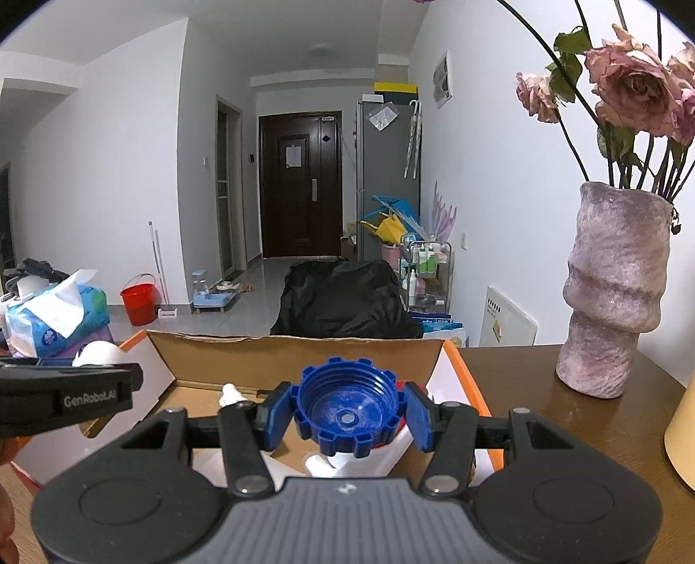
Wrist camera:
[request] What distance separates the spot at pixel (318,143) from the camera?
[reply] Approximately 400.2 centimetres.
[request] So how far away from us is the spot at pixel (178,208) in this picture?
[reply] 225.9 centimetres, roughly.
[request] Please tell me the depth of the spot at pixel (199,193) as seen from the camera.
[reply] Somewhere near 261.4 centimetres.
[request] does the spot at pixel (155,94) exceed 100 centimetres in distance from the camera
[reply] Yes.
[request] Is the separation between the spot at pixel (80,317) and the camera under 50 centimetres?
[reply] Yes.
